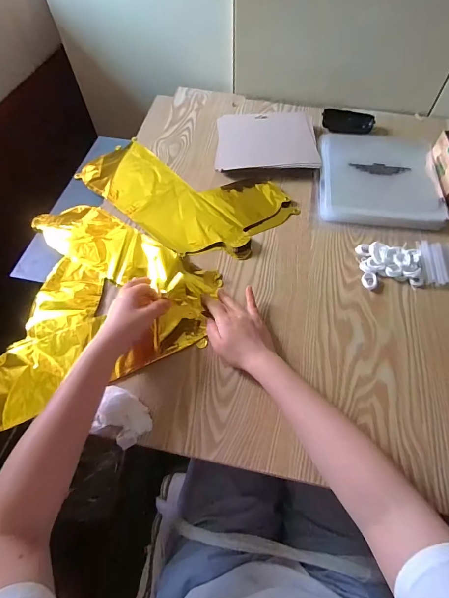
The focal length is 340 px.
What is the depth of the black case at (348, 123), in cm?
73.1
